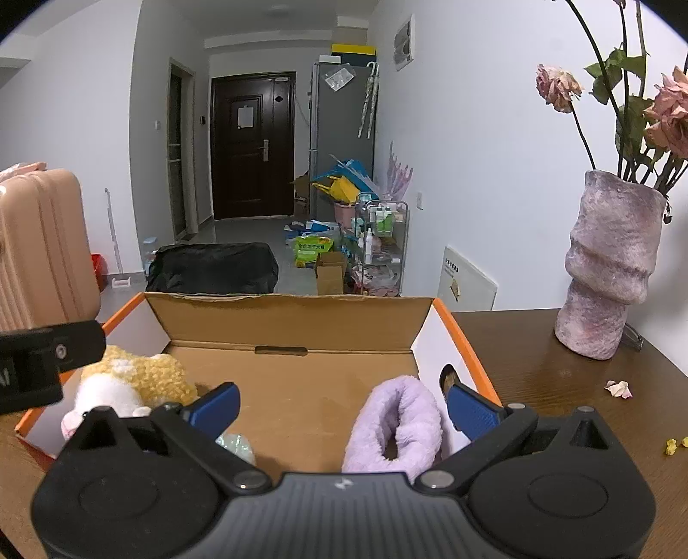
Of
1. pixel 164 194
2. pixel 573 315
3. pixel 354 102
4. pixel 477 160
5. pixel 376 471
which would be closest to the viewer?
pixel 376 471

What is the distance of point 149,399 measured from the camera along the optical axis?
0.671ft

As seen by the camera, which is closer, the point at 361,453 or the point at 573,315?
the point at 361,453

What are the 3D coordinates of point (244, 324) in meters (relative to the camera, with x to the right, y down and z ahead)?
(-0.109, 0.016, 0.333)

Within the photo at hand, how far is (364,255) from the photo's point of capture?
1.913m

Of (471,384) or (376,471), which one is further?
(471,384)

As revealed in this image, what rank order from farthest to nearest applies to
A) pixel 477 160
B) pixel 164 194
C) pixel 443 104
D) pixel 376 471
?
pixel 164 194
pixel 443 104
pixel 477 160
pixel 376 471

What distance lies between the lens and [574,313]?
0.352 m

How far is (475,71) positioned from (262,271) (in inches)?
43.09

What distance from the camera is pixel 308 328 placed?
13.25 inches

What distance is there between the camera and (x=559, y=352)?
35.8 centimetres

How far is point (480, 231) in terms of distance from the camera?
105.1cm

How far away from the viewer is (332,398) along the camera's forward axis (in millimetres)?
291

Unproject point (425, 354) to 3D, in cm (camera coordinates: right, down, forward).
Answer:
(8.0, 4.4, 31.4)

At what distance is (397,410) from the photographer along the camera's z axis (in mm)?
218

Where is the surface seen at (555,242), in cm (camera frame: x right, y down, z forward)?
(53.7, -17.3, 67.6)

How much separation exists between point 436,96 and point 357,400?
154.1 centimetres

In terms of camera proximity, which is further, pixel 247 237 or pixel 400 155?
pixel 247 237

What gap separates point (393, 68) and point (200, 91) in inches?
110.67

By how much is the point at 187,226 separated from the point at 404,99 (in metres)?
2.921

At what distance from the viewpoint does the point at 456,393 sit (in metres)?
0.127

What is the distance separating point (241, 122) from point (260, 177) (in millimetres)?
886

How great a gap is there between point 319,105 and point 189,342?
2.654m
